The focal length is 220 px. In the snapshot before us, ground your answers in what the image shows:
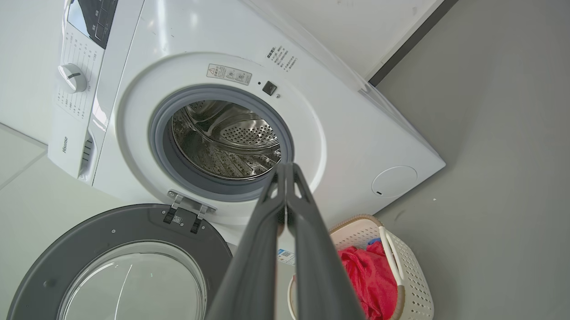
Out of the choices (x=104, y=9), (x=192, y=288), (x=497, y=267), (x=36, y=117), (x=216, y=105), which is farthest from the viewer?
(x=36, y=117)

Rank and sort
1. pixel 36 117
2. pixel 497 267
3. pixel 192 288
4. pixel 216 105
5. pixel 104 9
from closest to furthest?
pixel 104 9 < pixel 497 267 < pixel 192 288 < pixel 216 105 < pixel 36 117

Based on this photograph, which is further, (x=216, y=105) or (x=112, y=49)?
(x=216, y=105)

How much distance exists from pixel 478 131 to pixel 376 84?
544 mm

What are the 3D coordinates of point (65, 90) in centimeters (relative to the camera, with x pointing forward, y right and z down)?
(42.6, -44.0, -14.0)

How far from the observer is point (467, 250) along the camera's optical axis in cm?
45.2

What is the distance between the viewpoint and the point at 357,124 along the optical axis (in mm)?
466

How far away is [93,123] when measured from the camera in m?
0.472

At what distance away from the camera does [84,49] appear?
0.386 m

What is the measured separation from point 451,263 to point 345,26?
2.807 ft

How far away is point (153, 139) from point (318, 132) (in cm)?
37.7

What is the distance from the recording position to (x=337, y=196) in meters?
0.602

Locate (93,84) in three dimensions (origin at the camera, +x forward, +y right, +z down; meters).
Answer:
(0.420, -0.375, -0.148)

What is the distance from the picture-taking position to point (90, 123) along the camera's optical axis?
47.1 centimetres

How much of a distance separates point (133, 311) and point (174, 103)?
1.540 ft

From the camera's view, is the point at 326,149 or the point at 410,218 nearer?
the point at 326,149

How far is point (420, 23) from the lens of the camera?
33.60 inches

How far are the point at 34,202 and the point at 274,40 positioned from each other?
142.7 centimetres

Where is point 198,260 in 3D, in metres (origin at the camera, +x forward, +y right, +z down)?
(0.579, -0.225, 0.263)

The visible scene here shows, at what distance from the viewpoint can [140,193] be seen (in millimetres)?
602

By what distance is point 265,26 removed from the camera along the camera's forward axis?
0.354m

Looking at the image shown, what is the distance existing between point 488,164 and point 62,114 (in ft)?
3.122

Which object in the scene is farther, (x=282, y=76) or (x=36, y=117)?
(x=36, y=117)
